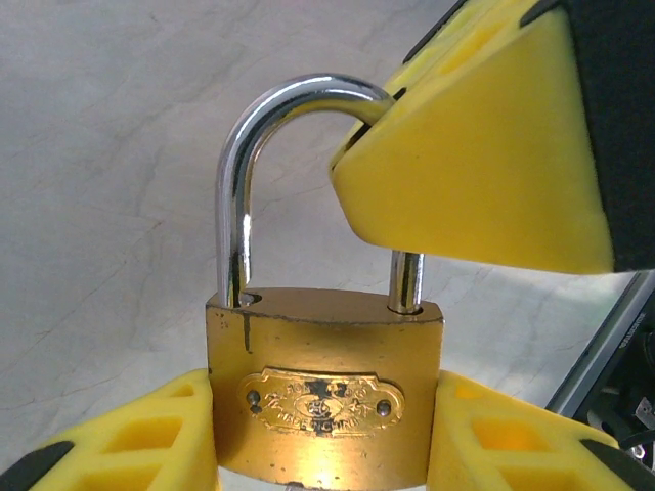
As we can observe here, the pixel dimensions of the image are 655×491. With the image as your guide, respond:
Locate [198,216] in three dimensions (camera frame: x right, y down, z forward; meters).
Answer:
(-0.091, -0.022, 0.295)

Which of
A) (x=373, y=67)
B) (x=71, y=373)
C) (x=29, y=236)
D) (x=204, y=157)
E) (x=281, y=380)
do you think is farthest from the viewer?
(x=373, y=67)

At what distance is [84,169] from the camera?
29.3cm

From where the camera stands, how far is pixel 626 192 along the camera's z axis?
47 millimetres

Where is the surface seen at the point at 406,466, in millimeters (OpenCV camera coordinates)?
(17, 45, 82)

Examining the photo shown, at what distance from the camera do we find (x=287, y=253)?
11.68 inches

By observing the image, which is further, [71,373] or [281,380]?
[71,373]

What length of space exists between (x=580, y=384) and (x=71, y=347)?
13.76 inches

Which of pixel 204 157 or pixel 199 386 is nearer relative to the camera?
pixel 199 386

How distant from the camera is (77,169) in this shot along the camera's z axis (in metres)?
0.292

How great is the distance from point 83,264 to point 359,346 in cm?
25.0

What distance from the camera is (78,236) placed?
27.1cm

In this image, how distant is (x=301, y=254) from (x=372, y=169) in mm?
237

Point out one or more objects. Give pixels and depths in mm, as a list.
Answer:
- brass padlock [325,363]: 76 mm

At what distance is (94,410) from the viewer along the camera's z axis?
230 mm

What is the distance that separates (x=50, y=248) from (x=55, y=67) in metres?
0.167

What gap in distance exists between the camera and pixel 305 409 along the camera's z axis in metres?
0.077

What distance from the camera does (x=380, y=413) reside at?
0.078 meters
